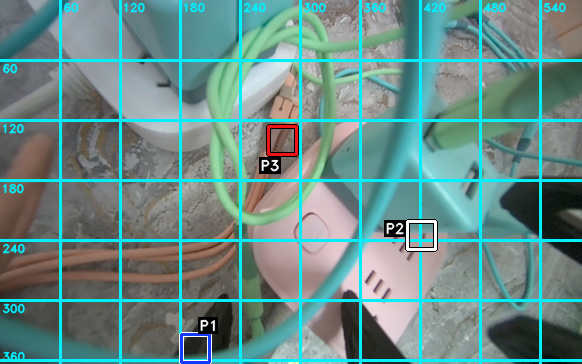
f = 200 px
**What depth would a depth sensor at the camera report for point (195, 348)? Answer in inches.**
2.5

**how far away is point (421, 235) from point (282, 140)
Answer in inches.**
3.7

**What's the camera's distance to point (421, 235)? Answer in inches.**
4.5

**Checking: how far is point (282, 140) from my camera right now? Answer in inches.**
4.9

